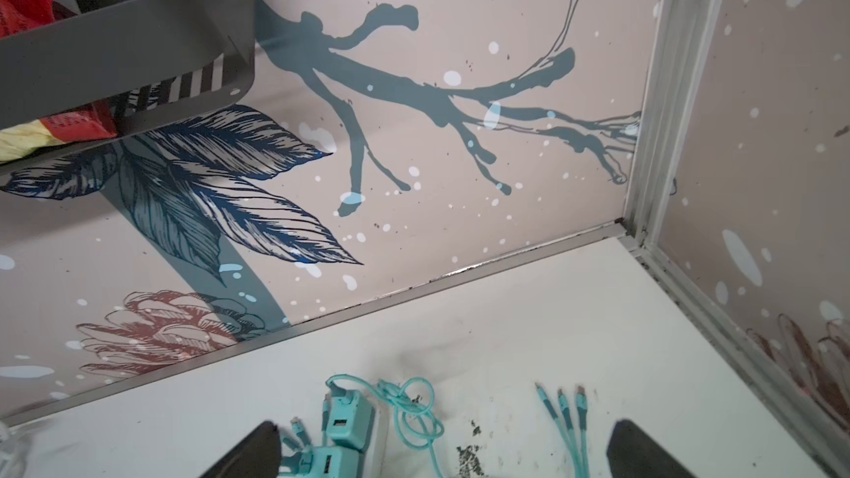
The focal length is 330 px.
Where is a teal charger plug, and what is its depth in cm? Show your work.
Pixel: (351, 408)
Opposite edges: (328, 415), (372, 423)
Apparent size = √((372 - 328)² + (423 - 415)²) = 45 px
Real size ≈ 4.3 cm
Depth = focal length · real size / apparent size = 330 · 4.3 / 45 = 31.5 cm
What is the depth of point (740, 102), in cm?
32.7
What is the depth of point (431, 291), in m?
0.497
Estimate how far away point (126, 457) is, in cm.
40.1
